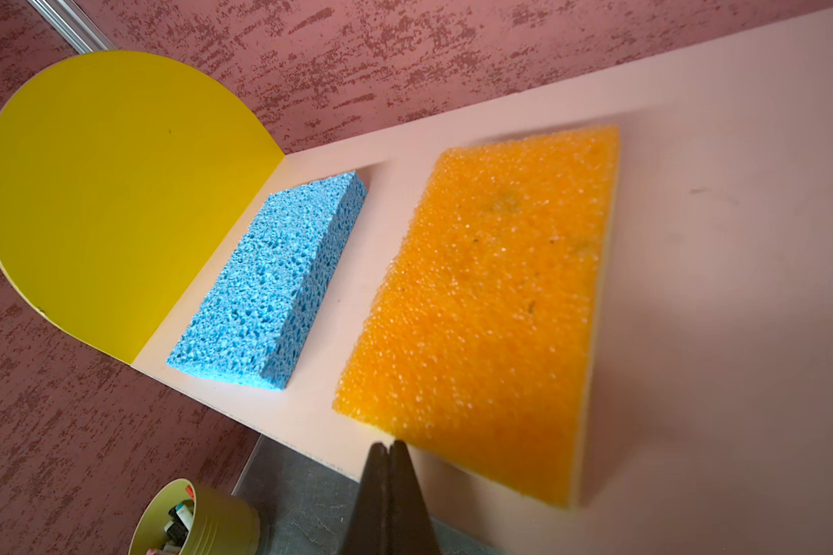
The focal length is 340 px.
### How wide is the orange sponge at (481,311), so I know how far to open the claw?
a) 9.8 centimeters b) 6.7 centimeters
b

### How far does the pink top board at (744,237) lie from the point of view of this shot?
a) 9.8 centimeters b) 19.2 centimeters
a

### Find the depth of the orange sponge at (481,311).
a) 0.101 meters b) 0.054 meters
a

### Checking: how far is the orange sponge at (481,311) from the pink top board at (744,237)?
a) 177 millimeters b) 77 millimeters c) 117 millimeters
b

